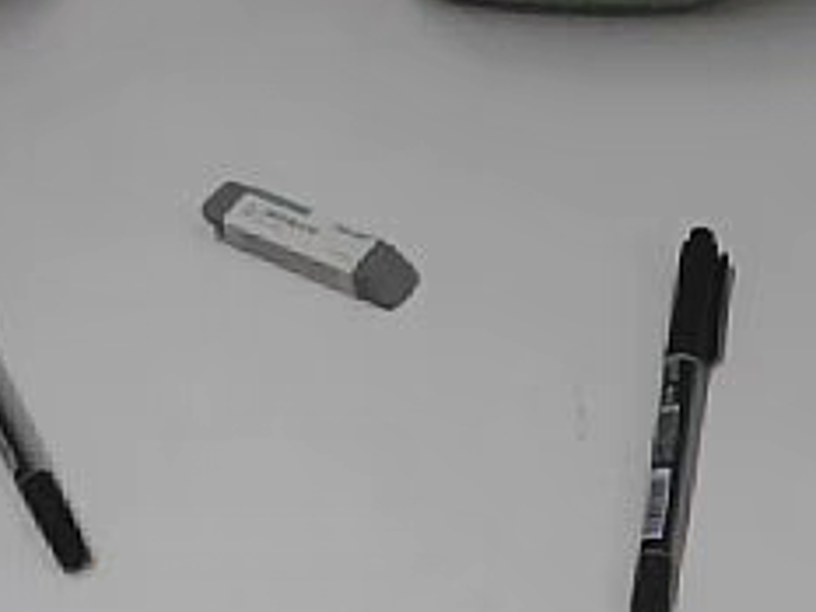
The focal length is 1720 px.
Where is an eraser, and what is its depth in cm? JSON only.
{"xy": [264, 222], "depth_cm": 48.0}
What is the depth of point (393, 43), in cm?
54.0
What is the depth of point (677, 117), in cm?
51.7
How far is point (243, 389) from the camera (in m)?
0.46
